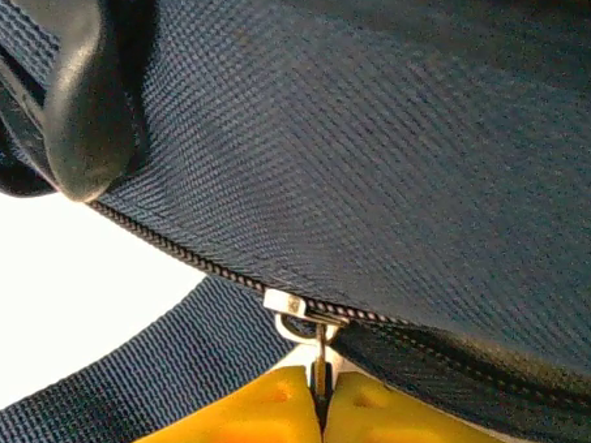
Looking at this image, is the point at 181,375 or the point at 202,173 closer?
the point at 202,173

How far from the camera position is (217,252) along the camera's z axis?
3.50 inches

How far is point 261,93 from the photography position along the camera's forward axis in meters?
0.066

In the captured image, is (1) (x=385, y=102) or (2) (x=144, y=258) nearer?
(1) (x=385, y=102)

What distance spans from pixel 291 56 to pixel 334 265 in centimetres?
3.1

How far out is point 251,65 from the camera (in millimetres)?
65

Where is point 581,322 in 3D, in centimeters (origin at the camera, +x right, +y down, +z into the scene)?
(3.5, 1.2, 6.1)

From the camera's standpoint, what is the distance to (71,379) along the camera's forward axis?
0.406 ft

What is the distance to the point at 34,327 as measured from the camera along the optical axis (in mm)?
132

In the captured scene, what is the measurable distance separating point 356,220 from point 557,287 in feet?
0.086

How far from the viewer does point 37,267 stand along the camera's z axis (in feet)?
0.440

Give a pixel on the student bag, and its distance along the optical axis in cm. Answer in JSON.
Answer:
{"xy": [427, 166], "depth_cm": 6.1}

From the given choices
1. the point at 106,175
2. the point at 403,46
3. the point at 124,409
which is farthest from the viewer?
the point at 124,409

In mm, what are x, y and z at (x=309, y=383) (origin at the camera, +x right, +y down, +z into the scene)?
(3, 29, 93)

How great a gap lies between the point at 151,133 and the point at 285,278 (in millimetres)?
31

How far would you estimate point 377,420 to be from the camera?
0.242 feet

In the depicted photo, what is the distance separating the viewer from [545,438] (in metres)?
0.079

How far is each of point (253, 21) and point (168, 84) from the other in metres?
0.018
